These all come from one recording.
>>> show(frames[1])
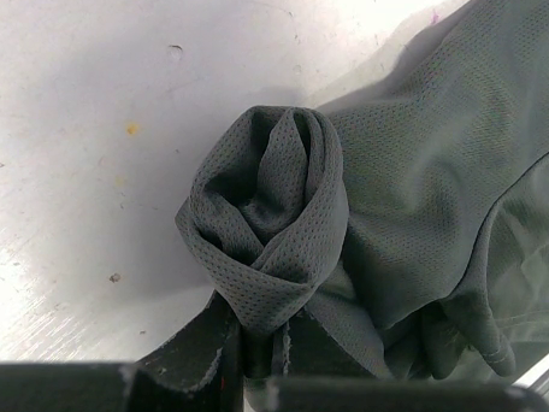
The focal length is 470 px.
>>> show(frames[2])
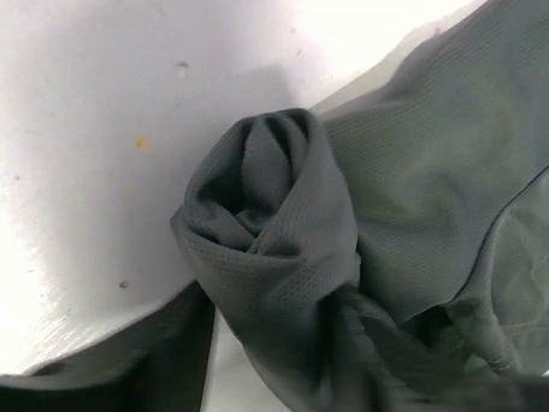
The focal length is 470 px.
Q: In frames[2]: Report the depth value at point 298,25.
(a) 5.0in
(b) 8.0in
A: (a) 5.0in
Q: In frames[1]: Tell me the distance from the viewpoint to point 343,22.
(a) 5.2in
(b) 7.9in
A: (a) 5.2in
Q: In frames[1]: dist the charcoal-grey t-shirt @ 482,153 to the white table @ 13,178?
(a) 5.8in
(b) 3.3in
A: (a) 5.8in
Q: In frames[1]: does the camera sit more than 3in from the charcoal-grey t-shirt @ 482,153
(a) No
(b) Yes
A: (b) Yes
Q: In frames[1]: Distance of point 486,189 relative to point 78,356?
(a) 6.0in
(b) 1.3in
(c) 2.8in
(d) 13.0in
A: (a) 6.0in
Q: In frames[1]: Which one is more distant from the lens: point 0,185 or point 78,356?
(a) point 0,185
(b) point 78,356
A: (b) point 78,356
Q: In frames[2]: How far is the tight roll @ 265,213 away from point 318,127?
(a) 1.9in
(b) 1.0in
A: (b) 1.0in
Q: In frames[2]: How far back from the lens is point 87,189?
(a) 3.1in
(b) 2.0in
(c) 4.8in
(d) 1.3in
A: (c) 4.8in
